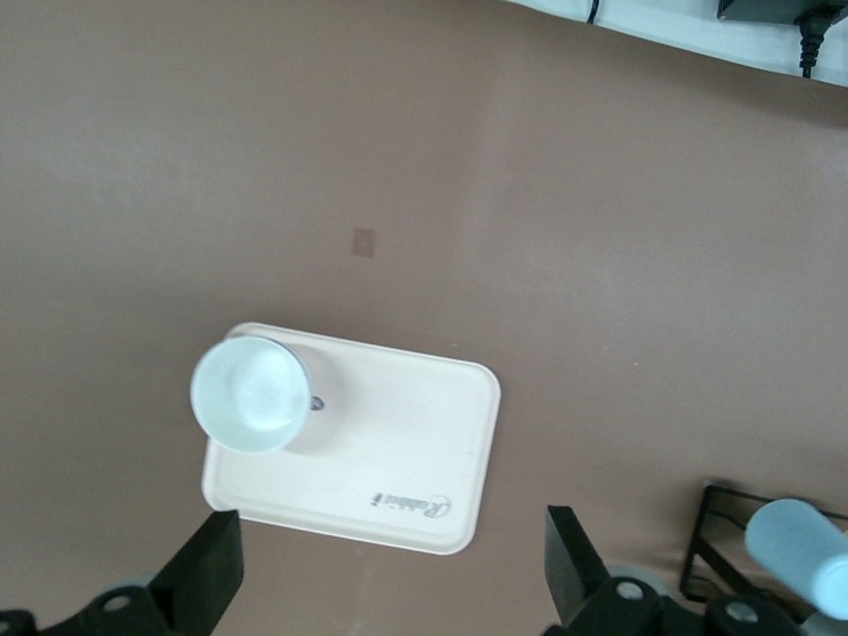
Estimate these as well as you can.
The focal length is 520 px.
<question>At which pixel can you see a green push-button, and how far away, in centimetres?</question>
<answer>I don't see the green push-button anywhere in the frame.</answer>
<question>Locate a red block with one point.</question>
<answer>There isn't a red block in this view.</answer>
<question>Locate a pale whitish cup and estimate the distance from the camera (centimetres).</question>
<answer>(253, 392), 55.1 cm</answer>
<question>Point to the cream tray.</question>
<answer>(399, 464)</answer>
